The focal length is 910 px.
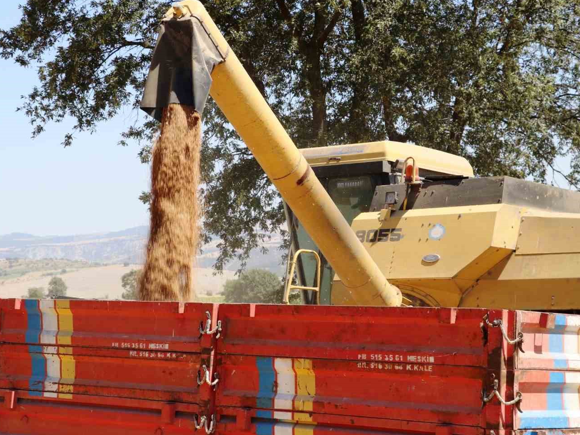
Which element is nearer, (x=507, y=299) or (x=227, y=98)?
(x=227, y=98)

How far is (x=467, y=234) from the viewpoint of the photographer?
673cm

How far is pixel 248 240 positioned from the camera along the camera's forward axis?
64.9ft

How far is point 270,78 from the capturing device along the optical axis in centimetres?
1729

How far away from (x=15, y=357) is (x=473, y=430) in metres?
2.82

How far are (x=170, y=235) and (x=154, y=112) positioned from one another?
28.6 inches

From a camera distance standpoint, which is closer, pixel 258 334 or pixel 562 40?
pixel 258 334

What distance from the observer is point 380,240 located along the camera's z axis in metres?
7.17

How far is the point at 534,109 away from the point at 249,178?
19.0 ft

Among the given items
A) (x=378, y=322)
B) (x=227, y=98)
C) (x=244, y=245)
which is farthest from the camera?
(x=244, y=245)

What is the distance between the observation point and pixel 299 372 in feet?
15.0

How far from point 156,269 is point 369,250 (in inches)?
86.9

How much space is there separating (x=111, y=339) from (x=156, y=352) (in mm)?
310

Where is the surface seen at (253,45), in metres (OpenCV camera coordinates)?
(-0.69, -3.23, 17.21)

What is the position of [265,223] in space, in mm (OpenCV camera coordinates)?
(-512, 134, 19366)

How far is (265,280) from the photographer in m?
53.3

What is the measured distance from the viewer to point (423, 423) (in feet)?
13.8

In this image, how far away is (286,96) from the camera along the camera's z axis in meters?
18.2

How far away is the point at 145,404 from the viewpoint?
4.94m

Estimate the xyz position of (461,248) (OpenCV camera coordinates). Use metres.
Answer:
(1.26, 0.23, 6.71)

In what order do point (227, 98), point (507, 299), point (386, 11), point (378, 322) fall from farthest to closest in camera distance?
point (386, 11), point (507, 299), point (227, 98), point (378, 322)

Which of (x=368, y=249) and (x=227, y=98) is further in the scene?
(x=368, y=249)

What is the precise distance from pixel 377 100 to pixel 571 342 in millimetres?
12449
